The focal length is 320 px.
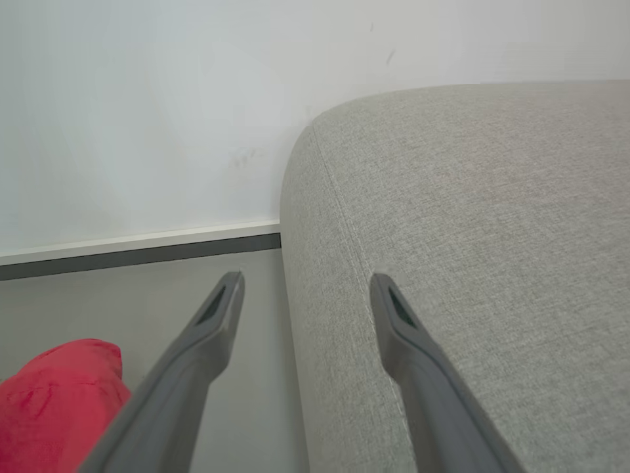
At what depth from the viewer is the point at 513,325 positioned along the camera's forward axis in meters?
0.134

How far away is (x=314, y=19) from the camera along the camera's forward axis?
1.385 feet

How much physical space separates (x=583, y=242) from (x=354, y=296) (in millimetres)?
119

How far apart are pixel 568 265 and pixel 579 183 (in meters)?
0.070

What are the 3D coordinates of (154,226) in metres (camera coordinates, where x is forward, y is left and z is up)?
(0.581, 0.297, 0.017)

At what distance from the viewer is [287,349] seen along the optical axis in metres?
0.501

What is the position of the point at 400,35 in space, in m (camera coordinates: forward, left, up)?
(0.451, -0.116, 0.274)

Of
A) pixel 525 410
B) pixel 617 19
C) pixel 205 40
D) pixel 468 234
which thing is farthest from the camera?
pixel 617 19

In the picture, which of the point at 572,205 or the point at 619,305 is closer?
the point at 619,305

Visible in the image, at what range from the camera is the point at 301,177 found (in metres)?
0.304

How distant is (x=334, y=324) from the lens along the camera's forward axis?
0.184 m

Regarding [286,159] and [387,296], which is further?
[286,159]

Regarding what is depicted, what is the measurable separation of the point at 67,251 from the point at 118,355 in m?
0.299

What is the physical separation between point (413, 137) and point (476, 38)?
0.333 meters

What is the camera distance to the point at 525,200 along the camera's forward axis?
0.184 metres

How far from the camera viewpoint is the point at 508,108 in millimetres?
273

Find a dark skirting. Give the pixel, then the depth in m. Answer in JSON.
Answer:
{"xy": [90, 260], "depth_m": 0.599}

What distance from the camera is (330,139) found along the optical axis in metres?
0.300
